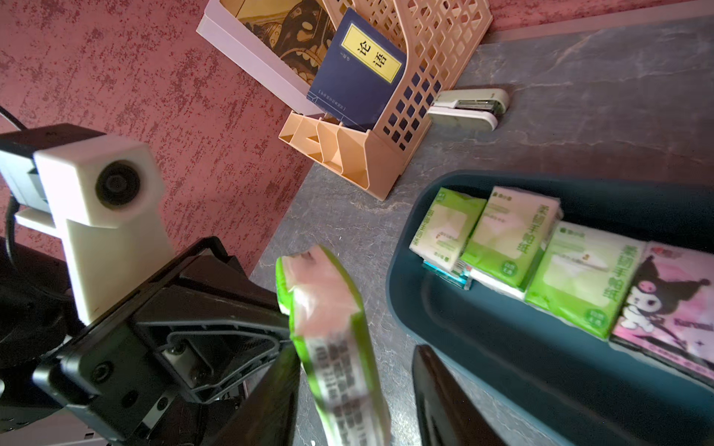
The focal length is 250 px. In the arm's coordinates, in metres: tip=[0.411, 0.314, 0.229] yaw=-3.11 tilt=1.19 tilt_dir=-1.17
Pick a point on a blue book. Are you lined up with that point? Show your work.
Blue book: pixel (359, 73)
Spot straight below the gripper: (486, 378)
Error right in the picture: about -0.063 m
Error up in the picture: about 0.377 m
Picture right, in the arm's axes = (cos(yaw), sin(yaw)) = (cos(-3.11), sin(-3.11)) = (-1.000, -0.032)
Picture up, in the arm's axes = (-sin(yaw), cos(yaw)) = (0.032, -1.000)
Move = error right * picture right + error up * picture up = -0.063 * (-1.000, -0.032) + 0.377 * (0.032, -1.000) = (0.075, -0.375) m
New position = tip + move = (0.411, 0.314) + (0.075, -0.375) = (0.486, -0.061) m
Length of the move = sqrt(0.075^2 + (-0.375)^2) = 0.382 m
Lined up (within 0.02 m)? 0.382 >= 0.02, so no
